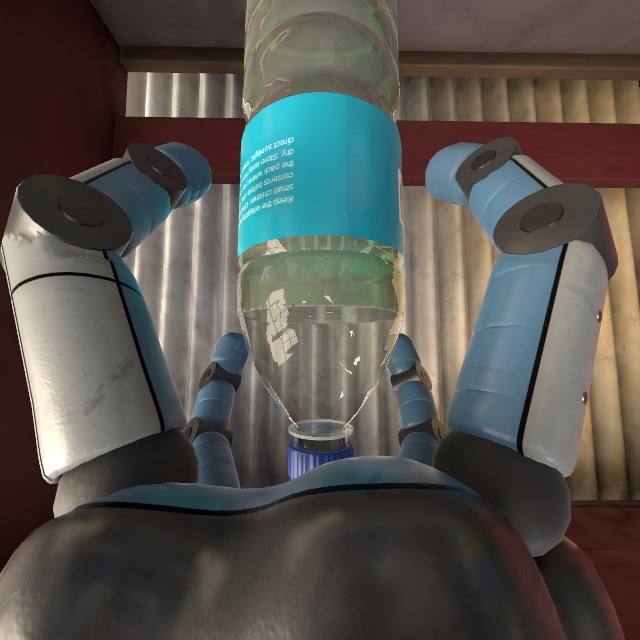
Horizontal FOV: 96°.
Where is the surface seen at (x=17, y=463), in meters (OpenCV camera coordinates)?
(-0.179, 0.085, 0.169)

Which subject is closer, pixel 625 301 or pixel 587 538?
pixel 587 538

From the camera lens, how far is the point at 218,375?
0.149 metres

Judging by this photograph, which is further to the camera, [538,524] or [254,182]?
[254,182]

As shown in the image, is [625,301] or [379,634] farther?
[625,301]

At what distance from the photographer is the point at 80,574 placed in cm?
2.9

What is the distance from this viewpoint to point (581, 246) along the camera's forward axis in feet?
0.164

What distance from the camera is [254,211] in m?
0.124

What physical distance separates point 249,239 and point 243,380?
220 millimetres

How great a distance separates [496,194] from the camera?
0.228 ft

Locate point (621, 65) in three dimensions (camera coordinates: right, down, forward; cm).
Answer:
(27.7, -23.4, 26.2)

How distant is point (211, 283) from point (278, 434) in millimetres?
180

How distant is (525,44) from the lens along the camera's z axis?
0.827 feet

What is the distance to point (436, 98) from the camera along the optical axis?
0.349 meters

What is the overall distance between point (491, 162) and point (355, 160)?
5.6cm

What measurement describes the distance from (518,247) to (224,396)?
133mm

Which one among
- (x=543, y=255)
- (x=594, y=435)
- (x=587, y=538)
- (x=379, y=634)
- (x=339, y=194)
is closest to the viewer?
(x=379, y=634)

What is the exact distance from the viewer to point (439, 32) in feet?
0.796

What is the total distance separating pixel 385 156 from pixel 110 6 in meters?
0.279

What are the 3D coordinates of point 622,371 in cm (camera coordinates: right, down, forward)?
(33.6, 5.7, 31.6)

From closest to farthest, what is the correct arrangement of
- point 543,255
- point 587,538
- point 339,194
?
point 543,255, point 339,194, point 587,538

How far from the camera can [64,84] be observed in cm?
20.0

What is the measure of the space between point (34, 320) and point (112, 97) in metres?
0.310
